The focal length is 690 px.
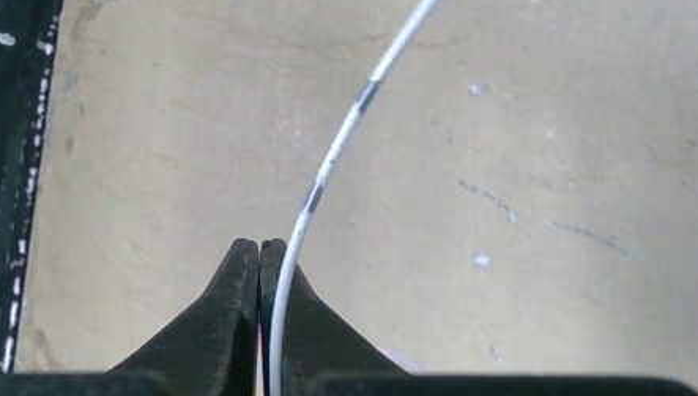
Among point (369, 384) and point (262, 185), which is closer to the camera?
point (369, 384)

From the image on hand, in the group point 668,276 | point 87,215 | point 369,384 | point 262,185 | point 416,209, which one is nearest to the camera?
point 369,384

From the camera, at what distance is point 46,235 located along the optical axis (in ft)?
1.130

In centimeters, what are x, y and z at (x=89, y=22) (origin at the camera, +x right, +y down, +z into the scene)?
(-14.2, -9.5, 35.7)

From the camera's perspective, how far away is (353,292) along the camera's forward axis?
0.295 meters

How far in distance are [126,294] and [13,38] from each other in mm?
164

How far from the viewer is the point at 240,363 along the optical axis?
0.083 m

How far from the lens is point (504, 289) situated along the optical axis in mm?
278

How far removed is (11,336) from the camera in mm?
339

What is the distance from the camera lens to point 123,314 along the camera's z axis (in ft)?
1.065

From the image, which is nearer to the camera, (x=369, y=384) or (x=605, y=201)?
(x=369, y=384)

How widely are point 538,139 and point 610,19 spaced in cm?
5.5

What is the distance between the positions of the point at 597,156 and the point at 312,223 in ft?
0.388

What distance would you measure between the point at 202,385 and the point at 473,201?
22.3 cm

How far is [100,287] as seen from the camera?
0.330 meters

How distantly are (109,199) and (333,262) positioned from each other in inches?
4.85

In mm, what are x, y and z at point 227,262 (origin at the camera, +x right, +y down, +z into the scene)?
(-23, 12, 127)

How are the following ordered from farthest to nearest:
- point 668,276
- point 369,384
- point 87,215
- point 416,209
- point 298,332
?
point 87,215
point 416,209
point 668,276
point 298,332
point 369,384

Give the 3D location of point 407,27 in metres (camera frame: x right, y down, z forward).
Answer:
(0.024, -0.073, 0.298)

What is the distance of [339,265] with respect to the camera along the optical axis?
29.8 centimetres

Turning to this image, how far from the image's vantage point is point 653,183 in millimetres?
269

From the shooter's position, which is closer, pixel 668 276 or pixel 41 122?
pixel 668 276

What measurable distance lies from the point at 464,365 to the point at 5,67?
289 millimetres
